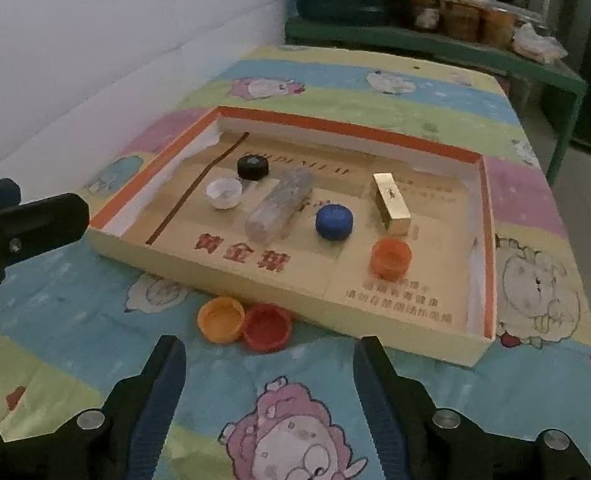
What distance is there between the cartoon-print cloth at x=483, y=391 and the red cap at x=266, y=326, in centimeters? Around 15 centimetres, point to point.
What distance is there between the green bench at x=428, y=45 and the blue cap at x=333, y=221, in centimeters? Around 76 centimetres, point to point.
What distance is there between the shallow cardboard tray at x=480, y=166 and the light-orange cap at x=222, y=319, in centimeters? Around 28 centimetres, point to point.
